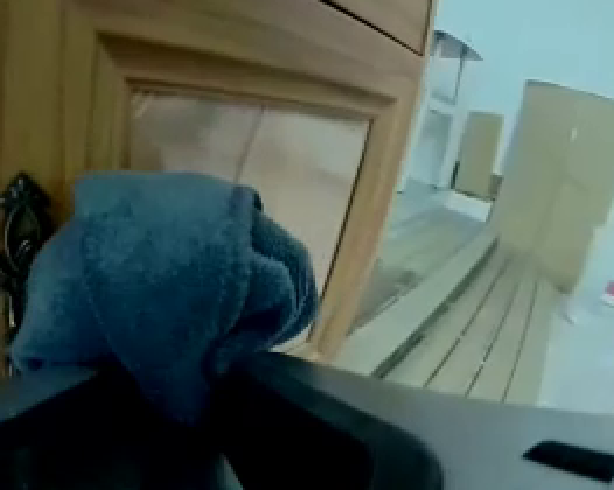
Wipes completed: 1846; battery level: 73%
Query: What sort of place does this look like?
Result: It looks like an indoor room with wooden furniture and pale walls.
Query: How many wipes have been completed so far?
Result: 1846 wipes have been completed so far.
Query: Give the range difference of the point at [335, 299] relative to the point at [302, 218]. (in cm) Tell me briefly.
Result: 8 cm, approximately.
Query: How much distance separates the camera from the point at [127, 33]? (in cm) Answer in a sentence.
Result: It's roughly 8 cm from the lens.
Query: What is the range offset of the point at [414, 185] behind the bunched dark blue terry cloth near [169, 264]? (in cm) Tell me briefly.
Result: Estimated 188 cm.
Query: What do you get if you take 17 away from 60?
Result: Taking 17 away from 60 leaves 43.
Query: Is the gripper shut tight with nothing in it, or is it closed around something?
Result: It appears to be closed around a bunched blue cloth.
Query: Tell me how far it is between the bunched dark blue terry cloth near [169, 264] and the point at [24, 169]. (in cm) Tell me briefly.
Result: Around 5 cm, point to point.
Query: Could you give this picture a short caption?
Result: Blue cloth by a wooden cabinet
